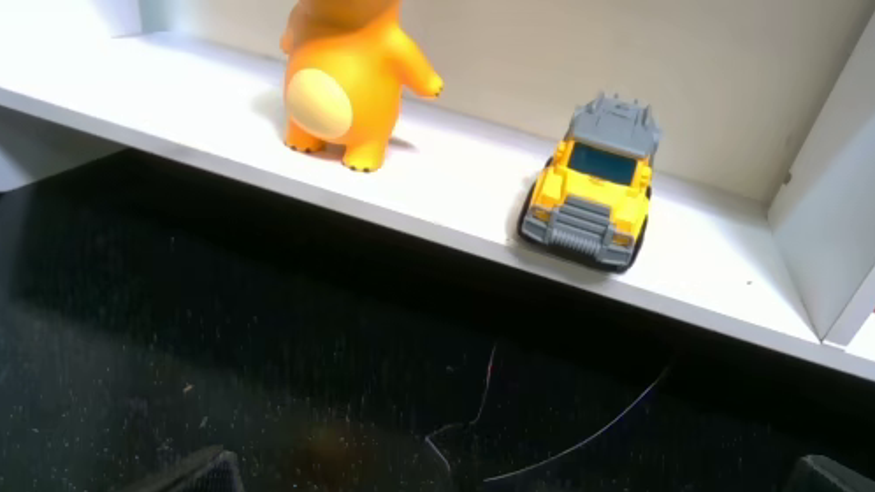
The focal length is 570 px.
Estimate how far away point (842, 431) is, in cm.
37.7
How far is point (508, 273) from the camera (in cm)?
45.6
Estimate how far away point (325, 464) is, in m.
0.28
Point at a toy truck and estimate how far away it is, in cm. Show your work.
Position in the image: (585, 209)
Opposite edges: (550, 160), (649, 196)
Size in pixels = √((649 − 550)² + (196 − 160)²) = 105 px
Physical size ≈ 5.1 cm
Depth = focal length × physical size ÷ size in pixels = 570 × 5.1 ÷ 105 = 27.7 cm
